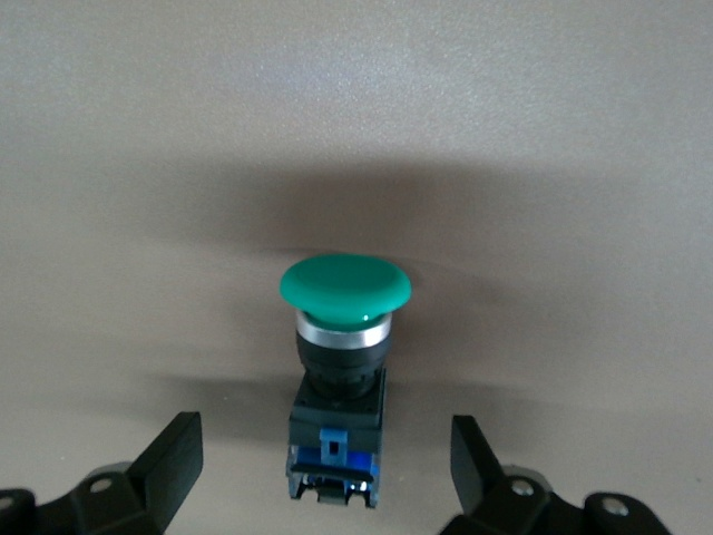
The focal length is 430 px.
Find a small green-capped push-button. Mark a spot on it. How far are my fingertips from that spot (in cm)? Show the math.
Where the fingertips would meet: pixel (330, 426), depth ≈ 16.4 cm
Small green-capped push-button: pixel (345, 290), depth ≈ 12.2 cm
Ahead = object depth − fingertip depth = 12.2 − 16.4 = -4.2 cm
Right of the fingertips ≈ 0.7 cm
Down from the fingertips ≈ -5.4 cm
Straight-line distance = √(ahead² + right² + down²) = √((-4.2)² + 0.7² + (-5.4)²) = 6.9 cm
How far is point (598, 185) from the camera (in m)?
0.137
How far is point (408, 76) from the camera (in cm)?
13.3
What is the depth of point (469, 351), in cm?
15.7
